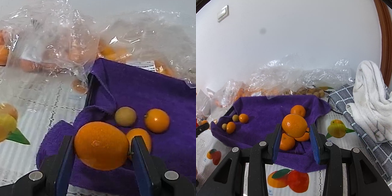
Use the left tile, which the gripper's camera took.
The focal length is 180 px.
<question>To grasp the yellow-green fruit at (125,116), what opening width is needed in centimetres?</question>
<answer>Approximately 2.9 centimetres</answer>
<question>Which is the more faraway one, the purple towel at (193,126) or the small orange fruit at (157,120)?</question>
<answer>The purple towel</answer>
<question>So how far away from us is the yellow-green fruit at (125,116) in this picture in centimetres?</question>
<answer>Approximately 22.9 centimetres</answer>
